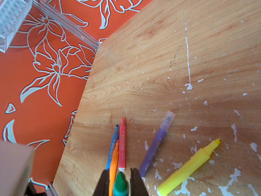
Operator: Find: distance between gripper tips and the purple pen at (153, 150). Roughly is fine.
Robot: About 0.18 metres.
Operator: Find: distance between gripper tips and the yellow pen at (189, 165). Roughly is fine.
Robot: About 0.15 metres.
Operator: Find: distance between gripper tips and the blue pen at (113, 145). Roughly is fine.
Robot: About 0.26 metres.
